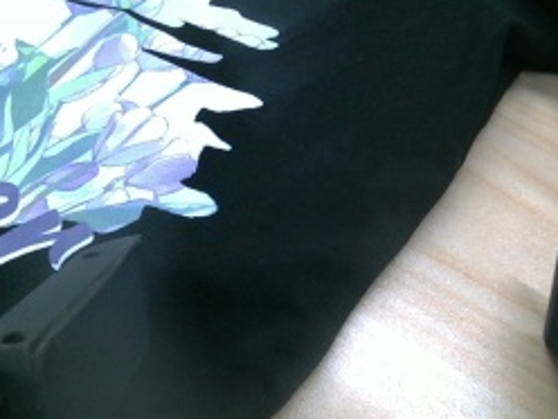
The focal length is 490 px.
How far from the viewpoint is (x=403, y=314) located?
102 millimetres

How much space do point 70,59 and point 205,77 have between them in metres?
0.04

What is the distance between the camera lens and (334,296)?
0.10m

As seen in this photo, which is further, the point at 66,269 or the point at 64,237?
the point at 64,237

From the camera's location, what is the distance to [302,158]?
0.12 metres

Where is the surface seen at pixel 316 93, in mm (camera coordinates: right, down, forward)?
(10, -31, 132)

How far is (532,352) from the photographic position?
9.6 cm

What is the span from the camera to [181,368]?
96 millimetres

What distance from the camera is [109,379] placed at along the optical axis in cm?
7.4

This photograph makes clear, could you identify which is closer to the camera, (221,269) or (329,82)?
(221,269)

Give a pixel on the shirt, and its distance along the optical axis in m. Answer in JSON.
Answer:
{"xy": [370, 131], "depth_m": 0.123}

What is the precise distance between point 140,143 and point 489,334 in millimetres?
94

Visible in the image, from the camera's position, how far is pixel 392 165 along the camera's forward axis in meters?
0.12

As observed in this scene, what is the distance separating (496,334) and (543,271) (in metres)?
0.02

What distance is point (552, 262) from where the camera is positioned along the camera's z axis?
0.346 ft

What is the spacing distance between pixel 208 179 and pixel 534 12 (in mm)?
101

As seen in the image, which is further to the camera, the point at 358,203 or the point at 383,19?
the point at 383,19

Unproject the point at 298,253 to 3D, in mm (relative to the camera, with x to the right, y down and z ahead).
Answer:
(4, 10, 107)
